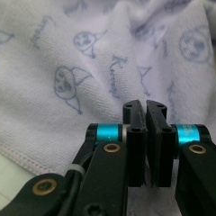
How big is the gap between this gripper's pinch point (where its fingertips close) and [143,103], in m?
0.012

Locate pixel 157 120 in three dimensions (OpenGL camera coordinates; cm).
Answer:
(2.2, -0.6, -8.5)

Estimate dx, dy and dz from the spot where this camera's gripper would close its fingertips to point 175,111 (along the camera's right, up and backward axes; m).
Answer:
(0.023, 0.006, -0.007)

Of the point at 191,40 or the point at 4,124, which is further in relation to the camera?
the point at 191,40

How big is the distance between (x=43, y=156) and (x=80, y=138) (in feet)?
0.062

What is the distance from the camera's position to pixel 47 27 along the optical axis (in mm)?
125

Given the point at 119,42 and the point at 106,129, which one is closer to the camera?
the point at 106,129

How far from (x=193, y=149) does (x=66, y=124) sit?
65 millimetres

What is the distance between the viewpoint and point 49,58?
0.391 ft

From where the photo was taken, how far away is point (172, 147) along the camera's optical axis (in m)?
0.076

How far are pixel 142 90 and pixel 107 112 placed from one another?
3.0 centimetres

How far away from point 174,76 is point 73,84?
6.7cm

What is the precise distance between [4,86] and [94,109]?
0.048 m

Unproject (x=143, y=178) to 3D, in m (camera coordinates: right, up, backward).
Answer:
(0.015, -0.030, -0.082)

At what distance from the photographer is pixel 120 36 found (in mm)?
141

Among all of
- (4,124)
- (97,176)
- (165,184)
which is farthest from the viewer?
(4,124)

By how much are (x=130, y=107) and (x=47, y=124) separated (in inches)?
1.75

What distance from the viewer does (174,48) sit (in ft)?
0.463

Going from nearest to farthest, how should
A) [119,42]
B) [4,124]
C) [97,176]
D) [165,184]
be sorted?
[97,176], [165,184], [4,124], [119,42]

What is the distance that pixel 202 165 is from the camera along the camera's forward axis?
0.201 feet

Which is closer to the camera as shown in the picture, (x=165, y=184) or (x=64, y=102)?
(x=165, y=184)

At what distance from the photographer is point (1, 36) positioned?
0.401ft

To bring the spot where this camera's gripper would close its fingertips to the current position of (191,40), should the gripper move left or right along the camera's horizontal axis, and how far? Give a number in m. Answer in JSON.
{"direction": "right", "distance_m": 0.043}

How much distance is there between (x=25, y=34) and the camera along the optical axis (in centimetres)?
12.2

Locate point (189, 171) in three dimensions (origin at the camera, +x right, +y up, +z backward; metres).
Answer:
(0.027, -0.021, -0.063)

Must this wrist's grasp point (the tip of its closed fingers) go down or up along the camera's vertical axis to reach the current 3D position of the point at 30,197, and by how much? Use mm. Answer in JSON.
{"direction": "down", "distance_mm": 17}

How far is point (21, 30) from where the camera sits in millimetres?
122
